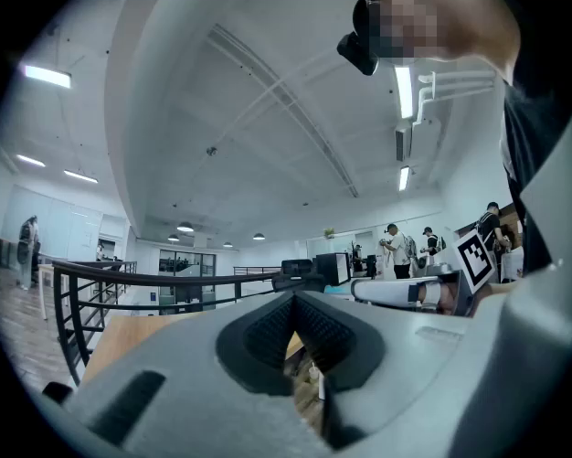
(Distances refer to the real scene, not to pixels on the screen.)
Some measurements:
What is the distance between the spot at <215, 115> and the spot at <197, 153>, measured point to point? Round it. Reply in plain English. Roughly 1.2 metres.
What is the distance between the spot at <288, 226> and the spot at <331, 203>, measured point to point? Round it. Reply in plain English. Roughly 2.2 metres.
What is the distance between the spot at <284, 219> and the spot at <320, 228>, measured point to point? Round it. Reply in plain English. Roughly 1.8 metres.
What depth does the camera see the spot at <288, 226> at? Round it. Reply in plain English. Roughly 6.5 metres.
please estimate depth for the spot at <320, 228>
Round it. Reply in plain English. The depth is 5.8 metres.
Which sits closer to the camera, the spot at <331, 203> or the spot at <197, 153>, in this frame? Reply in plain English. That's the spot at <197, 153>.
